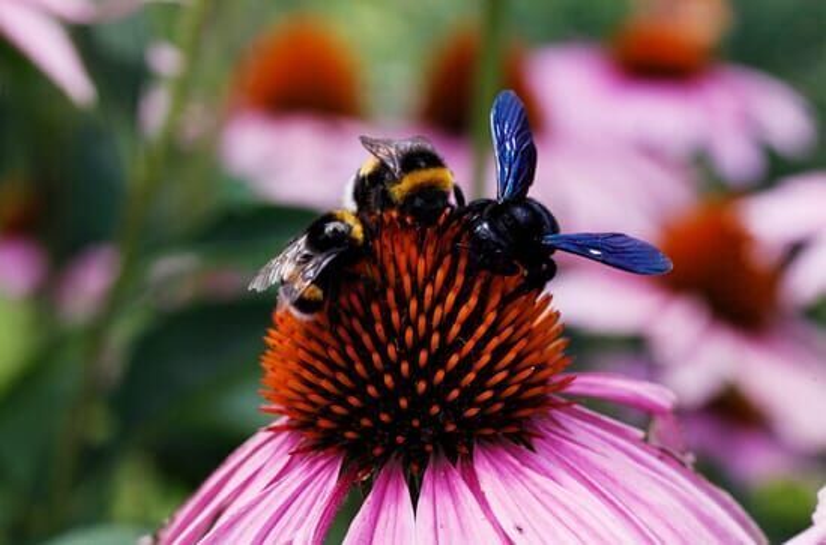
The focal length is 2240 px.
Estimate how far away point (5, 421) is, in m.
0.35
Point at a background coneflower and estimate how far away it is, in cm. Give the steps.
Position in the image: (296, 114)
Edges: (292, 203), (302, 17)
Apparent size = √((302 − 292)² + (203 − 17)²) = 186 px
Physical size ≈ 4.0 cm
Depth = focal length × physical size ÷ apparent size = 2240 × 4.0 ÷ 186 = 48.2 cm
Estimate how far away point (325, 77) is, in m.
0.48
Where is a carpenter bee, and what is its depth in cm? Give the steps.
Position in the image: (530, 221)
Edges: (491, 132), (661, 274)
Apparent size = √((661 − 491)² + (274 − 132)²) = 222 px
Physical size ≈ 2.6 cm
Depth = focal length × physical size ÷ apparent size = 2240 × 2.6 ÷ 222 = 26.2 cm
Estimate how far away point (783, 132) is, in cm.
48.7
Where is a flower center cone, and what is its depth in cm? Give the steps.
Position in the image: (416, 353)
Edges: (263, 383), (560, 326)
Apparent size = √((560 − 263)² + (383 − 326)²) = 302 px
Physical size ≈ 3.6 cm
Depth = focal length × physical size ÷ apparent size = 2240 × 3.6 ÷ 302 = 26.7 cm
